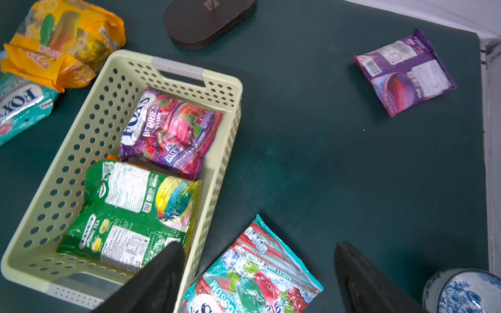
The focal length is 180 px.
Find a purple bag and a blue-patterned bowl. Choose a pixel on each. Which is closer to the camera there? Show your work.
Purple bag: pixel (404, 73), depth ~ 34.3 cm
Blue-patterned bowl: pixel (463, 293), depth ~ 22.6 cm
Comparison: 22.6 < 34.3
Answer: blue-patterned bowl
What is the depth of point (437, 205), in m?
0.304
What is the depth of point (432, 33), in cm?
39.9
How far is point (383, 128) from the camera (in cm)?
33.8
